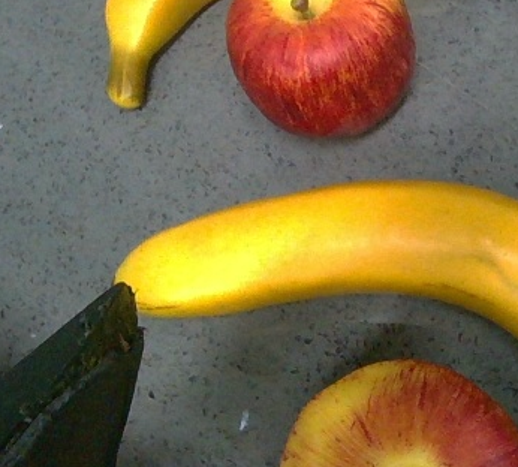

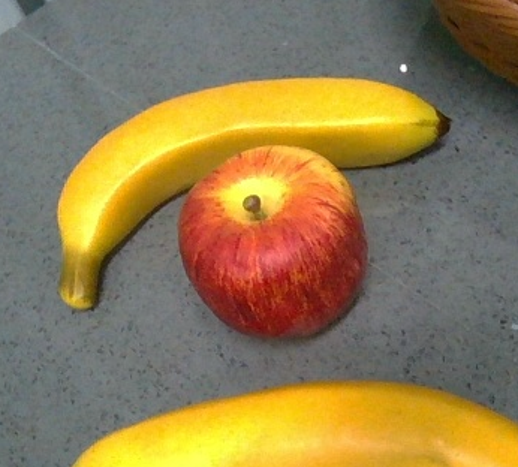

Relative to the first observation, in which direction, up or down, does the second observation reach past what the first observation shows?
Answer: Up
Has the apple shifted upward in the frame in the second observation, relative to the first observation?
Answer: No
